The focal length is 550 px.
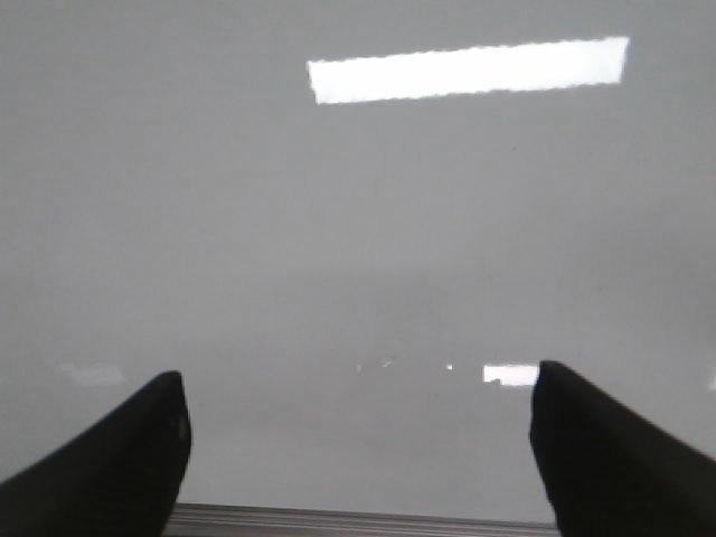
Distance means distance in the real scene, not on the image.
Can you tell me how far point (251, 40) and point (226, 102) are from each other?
4.0cm

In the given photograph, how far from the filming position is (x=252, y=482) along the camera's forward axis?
0.319 meters

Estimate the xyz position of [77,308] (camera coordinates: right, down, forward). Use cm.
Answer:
(-17.5, 3.2, 33.9)

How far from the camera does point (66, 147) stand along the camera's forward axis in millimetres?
343

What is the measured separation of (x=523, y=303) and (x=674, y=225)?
0.093 metres

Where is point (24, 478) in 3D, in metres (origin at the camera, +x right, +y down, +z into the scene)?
(-0.047, 0.030, 0.076)

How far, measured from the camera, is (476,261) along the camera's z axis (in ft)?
1.033

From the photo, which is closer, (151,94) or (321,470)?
(321,470)

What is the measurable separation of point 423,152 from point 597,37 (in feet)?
0.387

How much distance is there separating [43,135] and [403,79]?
0.741 feet

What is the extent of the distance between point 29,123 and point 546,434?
36.0cm

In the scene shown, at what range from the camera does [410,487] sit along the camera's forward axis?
310mm

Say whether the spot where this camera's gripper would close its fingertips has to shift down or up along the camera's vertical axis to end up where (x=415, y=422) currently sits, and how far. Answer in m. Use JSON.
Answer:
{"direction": "down", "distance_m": 0.062}

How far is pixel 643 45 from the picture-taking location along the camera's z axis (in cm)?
31.4

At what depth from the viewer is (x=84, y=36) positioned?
343 mm

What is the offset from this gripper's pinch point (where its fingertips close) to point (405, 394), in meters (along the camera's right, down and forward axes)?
(0.024, 0.047, 0.197)

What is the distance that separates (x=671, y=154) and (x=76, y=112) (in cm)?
35.3

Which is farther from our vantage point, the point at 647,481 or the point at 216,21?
the point at 216,21

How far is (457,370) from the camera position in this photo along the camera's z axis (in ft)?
1.023

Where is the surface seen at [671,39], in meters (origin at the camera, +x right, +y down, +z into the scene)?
(0.175, -0.123, 0.313)

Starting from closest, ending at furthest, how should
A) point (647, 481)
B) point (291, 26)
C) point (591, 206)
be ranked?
point (647, 481) → point (591, 206) → point (291, 26)

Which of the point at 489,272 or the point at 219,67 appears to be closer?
the point at 489,272

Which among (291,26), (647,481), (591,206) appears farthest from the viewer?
(291,26)

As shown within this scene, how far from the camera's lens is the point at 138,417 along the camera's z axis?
0.305ft

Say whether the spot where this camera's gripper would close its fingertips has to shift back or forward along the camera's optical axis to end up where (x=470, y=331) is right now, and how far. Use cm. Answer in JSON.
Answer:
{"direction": "forward", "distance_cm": 19.5}

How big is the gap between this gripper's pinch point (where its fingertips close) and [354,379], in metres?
0.204

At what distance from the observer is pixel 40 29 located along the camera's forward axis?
346 millimetres
